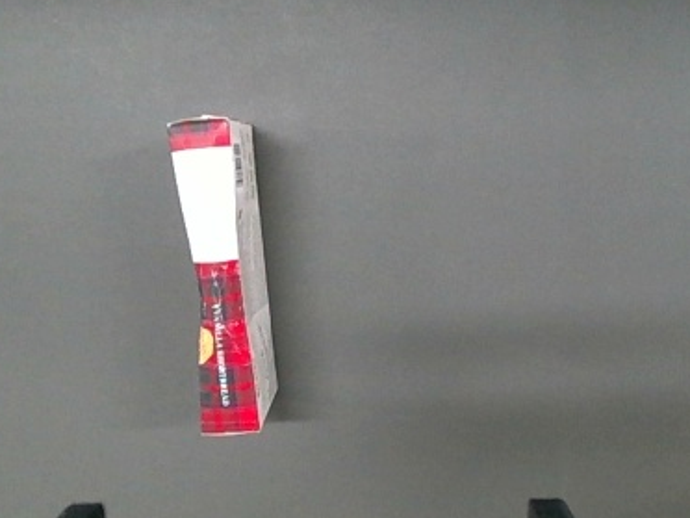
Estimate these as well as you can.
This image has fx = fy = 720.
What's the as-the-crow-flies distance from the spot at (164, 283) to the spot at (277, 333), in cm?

9.2 centimetres.

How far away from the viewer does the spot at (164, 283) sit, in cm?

53.8 centimetres.

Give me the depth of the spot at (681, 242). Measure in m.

0.524 metres.

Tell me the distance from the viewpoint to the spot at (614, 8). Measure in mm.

498 millimetres.

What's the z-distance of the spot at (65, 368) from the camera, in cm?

55.1 centimetres.

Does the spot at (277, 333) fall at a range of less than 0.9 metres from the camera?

Yes.

